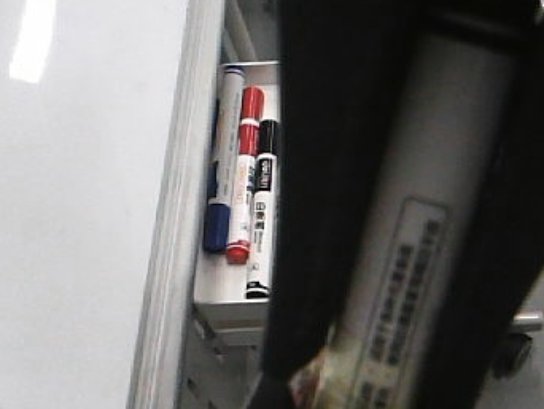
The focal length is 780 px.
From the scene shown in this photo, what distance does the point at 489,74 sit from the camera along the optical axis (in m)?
0.084

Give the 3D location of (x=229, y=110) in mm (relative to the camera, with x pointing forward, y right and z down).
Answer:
(584, -31, -69)

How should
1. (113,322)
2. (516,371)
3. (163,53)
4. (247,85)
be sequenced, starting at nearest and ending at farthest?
(113,322) → (163,53) → (247,85) → (516,371)

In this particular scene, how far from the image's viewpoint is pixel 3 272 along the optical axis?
30.3 centimetres

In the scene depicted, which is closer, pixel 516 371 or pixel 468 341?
pixel 468 341

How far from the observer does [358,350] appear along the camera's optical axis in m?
0.094

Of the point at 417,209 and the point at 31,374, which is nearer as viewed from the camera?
the point at 417,209

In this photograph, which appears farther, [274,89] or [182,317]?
[274,89]

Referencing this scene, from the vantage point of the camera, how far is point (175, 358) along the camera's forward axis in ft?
1.040

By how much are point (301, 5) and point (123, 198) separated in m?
0.271

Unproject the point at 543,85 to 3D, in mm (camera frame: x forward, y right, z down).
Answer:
(78, 28, -12)

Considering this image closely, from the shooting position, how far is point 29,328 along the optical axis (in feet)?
0.978

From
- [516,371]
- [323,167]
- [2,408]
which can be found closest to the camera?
[323,167]

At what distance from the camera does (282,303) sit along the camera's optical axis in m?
0.095

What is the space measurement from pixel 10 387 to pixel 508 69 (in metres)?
0.246

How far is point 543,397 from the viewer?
1114 millimetres

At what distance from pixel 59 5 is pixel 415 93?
1.044 ft

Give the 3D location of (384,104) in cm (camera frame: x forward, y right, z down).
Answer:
(8.4, 1.2, -1.1)

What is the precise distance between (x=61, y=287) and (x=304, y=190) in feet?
0.788

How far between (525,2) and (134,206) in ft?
0.908

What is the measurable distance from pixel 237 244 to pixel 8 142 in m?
0.218

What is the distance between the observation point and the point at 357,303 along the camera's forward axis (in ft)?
0.307

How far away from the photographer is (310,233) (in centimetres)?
9.1
